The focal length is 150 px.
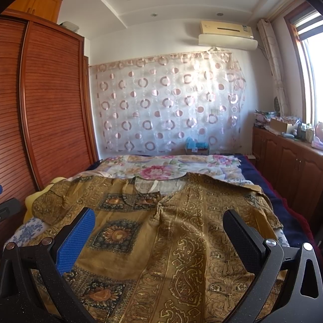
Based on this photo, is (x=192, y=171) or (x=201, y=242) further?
(x=192, y=171)

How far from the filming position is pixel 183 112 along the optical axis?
2025mm

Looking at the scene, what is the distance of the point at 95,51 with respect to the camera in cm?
182.4

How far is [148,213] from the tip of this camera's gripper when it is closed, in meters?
0.236

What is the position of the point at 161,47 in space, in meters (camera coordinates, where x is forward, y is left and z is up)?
(1.738, 0.002, 1.626)

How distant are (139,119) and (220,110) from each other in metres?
1.143

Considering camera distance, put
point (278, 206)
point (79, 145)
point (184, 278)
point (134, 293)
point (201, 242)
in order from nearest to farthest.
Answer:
point (134, 293), point (184, 278), point (201, 242), point (278, 206), point (79, 145)

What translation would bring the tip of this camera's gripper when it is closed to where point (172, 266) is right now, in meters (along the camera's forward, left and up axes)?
(0.078, -0.020, -0.131)

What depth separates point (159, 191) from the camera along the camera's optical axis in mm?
432

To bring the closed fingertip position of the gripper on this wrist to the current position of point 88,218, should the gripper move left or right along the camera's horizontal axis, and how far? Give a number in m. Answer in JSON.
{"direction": "left", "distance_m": 0.050}

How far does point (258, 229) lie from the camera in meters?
0.241

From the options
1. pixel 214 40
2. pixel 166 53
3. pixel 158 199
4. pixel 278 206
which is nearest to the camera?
pixel 158 199

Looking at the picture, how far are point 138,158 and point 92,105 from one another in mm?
1315

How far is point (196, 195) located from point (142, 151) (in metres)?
1.915

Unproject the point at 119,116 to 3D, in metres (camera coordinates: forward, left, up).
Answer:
(2.137, 0.623, 0.664)

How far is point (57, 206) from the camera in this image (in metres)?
0.360

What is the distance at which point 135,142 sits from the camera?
224.0cm

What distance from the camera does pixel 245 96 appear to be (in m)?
1.807

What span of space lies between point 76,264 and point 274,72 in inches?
95.77

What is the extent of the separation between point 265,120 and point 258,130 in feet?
0.621

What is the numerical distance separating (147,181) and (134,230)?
23.4 centimetres

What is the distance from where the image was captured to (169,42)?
1.700 m

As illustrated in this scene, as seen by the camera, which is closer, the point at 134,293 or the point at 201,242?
the point at 134,293

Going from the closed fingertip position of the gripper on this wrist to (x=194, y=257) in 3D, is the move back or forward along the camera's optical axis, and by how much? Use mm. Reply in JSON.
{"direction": "forward", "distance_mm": 90}

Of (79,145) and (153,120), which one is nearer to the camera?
(79,145)

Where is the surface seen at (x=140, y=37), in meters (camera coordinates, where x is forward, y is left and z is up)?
(1.707, 0.310, 1.855)

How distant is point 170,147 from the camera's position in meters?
2.204
